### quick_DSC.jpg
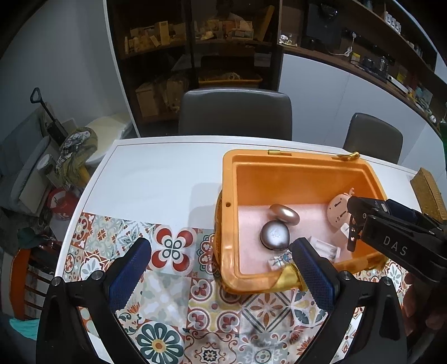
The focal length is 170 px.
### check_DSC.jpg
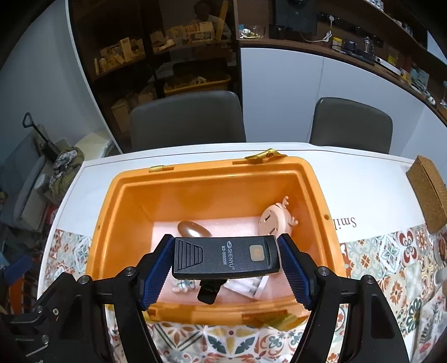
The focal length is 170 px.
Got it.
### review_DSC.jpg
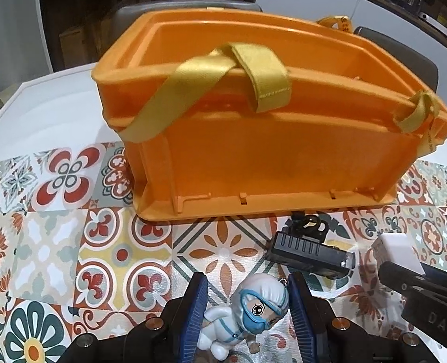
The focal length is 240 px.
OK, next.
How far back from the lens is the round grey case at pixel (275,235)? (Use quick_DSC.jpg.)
About 28.9 centimetres
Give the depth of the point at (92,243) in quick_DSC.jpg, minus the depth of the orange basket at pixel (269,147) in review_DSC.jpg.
14.0 centimetres
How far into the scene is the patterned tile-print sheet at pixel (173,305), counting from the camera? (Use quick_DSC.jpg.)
About 24.9 centimetres
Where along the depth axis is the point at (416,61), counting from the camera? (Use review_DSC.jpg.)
About 49.3 centimetres
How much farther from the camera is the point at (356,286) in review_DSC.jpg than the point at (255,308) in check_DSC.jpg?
6.0 centimetres
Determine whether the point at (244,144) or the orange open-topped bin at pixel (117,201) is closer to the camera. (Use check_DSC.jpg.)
The orange open-topped bin at pixel (117,201)
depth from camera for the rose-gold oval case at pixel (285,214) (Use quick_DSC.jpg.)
About 29.1 centimetres
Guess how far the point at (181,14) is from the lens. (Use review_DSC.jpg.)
About 22.4 centimetres
